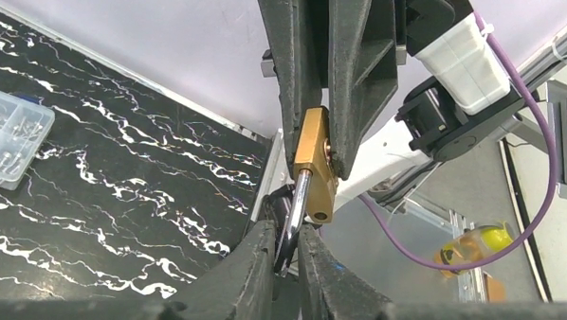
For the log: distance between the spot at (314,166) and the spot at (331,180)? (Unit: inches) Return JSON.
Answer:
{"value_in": 0.7}
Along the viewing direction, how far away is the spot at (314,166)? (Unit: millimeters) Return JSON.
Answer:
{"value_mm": 148}
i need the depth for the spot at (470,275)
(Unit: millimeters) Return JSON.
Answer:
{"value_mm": 944}
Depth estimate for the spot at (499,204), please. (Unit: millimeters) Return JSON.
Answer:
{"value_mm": 2742}
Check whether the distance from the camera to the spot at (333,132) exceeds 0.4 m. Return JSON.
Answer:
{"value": false}
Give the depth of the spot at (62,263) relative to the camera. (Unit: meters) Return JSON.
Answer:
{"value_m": 0.550}
